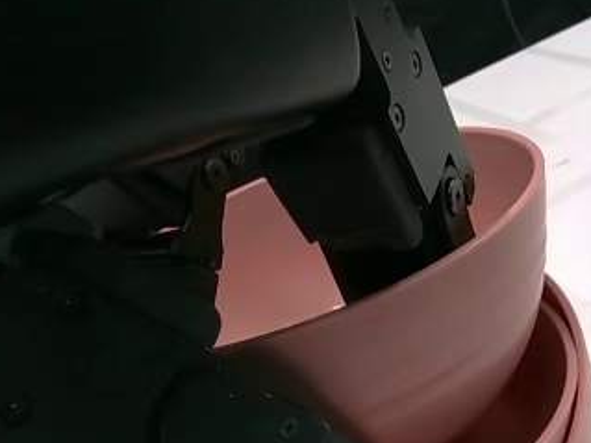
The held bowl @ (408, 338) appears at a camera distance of 12 cm.
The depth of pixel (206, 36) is 7 cm.
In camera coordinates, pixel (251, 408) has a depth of 10 cm.
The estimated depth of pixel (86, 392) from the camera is 9 cm.
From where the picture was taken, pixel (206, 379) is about 10 cm away.
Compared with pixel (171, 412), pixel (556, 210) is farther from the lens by 26 cm.
